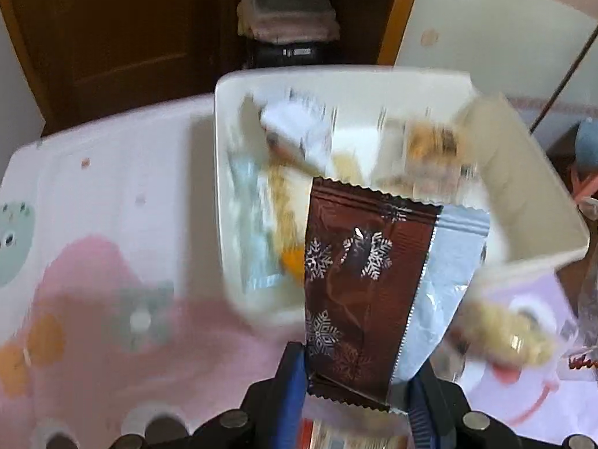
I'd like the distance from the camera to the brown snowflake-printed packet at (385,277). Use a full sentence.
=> The brown snowflake-printed packet at (385,277) appears at a camera distance of 10.2 centimetres.
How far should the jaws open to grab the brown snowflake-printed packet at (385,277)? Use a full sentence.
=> Edge to edge, the brown snowflake-printed packet at (385,277) spans 4.6 centimetres.
